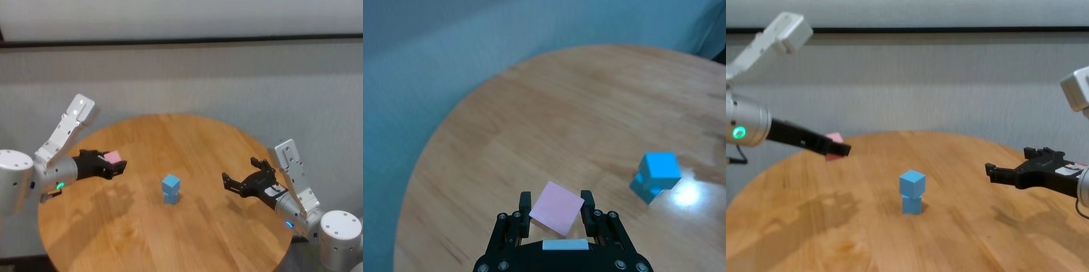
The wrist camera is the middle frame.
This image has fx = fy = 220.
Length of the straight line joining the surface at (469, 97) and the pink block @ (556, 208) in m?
0.317 metres.
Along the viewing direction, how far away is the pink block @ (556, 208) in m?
0.158 metres.
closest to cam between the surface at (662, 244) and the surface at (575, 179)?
The surface at (662, 244).
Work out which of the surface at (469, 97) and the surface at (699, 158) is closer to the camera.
The surface at (699, 158).
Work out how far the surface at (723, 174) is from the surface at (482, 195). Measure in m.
0.311 metres.
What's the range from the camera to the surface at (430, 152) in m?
0.344 metres.
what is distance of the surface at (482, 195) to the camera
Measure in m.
0.294 metres.
